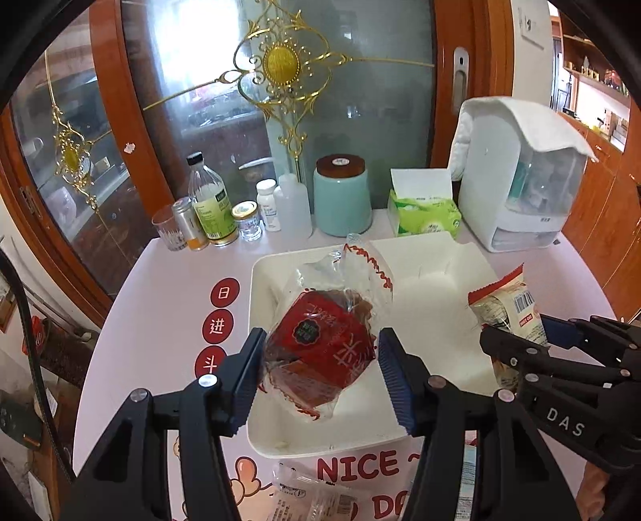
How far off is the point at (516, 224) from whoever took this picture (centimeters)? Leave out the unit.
32.0
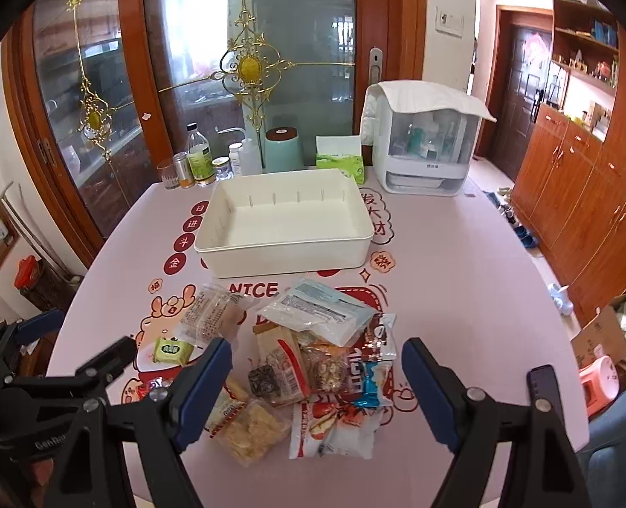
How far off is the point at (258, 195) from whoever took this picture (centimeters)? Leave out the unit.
60.6
